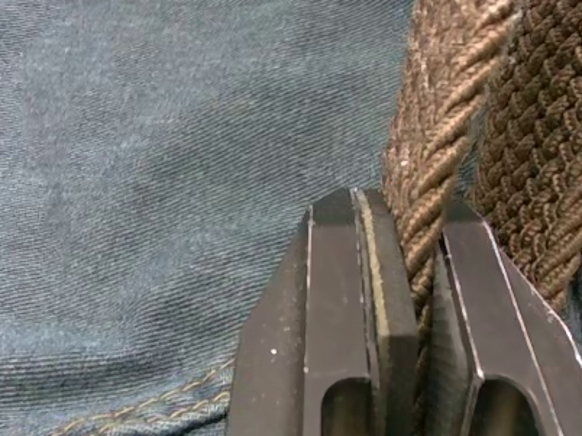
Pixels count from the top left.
Would the braided belt near (521, 74) be more than 6 centimeters from the camera in this shot? Write 1 for yes and 0 for no.
1
Tell me: the surface at (236, 212) or the surface at (219, 35), which is nearer the camera?
From the camera's viewpoint, the closer of the surface at (236, 212) and the surface at (219, 35) is the surface at (236, 212).
Let me know the depth of the surface at (52, 277).
In this image, the depth of the surface at (52, 277) is roughly 13.1 centimeters.
Please compare the surface at (435, 249) and the surface at (70, 312) and say which is nearer to the camera.
Of the surface at (70, 312) and the surface at (435, 249), the one nearer the lens is the surface at (435, 249).
For this image, determine the depth of the surface at (165, 264).
The scene depth at the surface at (165, 264) is 12.3 centimeters.
How far into the scene is the surface at (521, 187), counting from the camera?
From the lens, the surface at (521, 187) is about 9.2 centimeters away.
